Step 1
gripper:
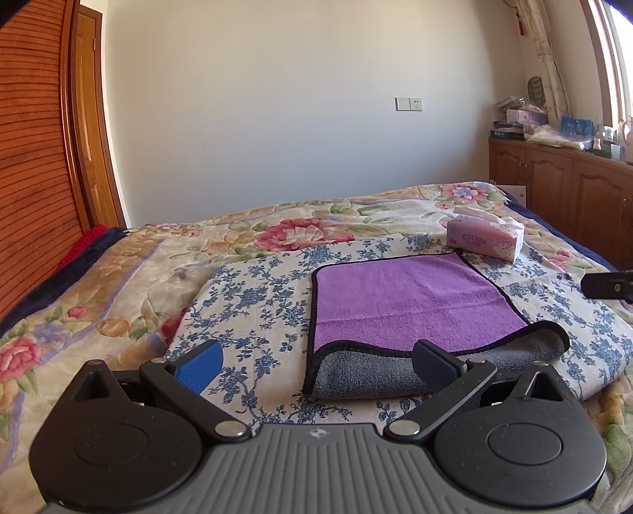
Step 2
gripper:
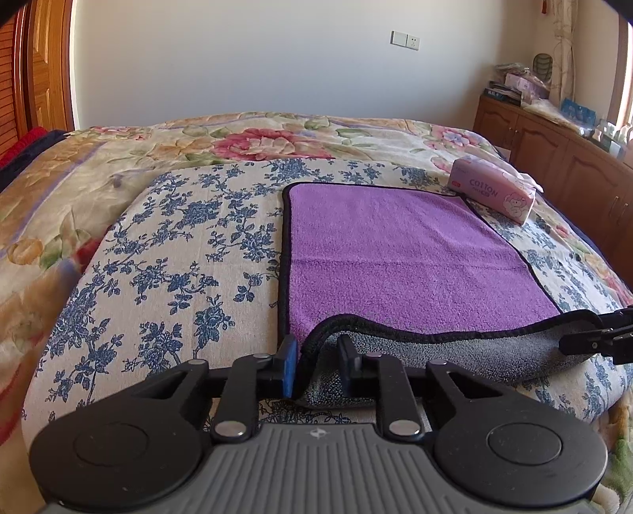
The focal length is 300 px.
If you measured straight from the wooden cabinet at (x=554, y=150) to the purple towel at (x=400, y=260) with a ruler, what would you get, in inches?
55.3 in
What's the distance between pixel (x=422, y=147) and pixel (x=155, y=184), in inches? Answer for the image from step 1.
68.5 in
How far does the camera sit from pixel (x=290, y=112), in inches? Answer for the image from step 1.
60.4 in
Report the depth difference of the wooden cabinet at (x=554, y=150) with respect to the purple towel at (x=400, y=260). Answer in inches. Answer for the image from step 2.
28.0 in
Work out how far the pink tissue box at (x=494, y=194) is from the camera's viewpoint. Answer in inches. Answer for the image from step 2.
16.4 in
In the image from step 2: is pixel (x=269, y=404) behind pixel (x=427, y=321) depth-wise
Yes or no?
No
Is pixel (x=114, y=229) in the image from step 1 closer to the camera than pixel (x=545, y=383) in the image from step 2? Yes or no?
No
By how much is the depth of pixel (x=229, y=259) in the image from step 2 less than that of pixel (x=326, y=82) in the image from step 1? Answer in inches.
47.4 in
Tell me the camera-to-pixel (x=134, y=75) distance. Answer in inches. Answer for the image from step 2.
43.6 in
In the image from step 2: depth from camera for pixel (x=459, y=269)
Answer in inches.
10.9 in
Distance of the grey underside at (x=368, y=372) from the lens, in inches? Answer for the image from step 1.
10.3 in
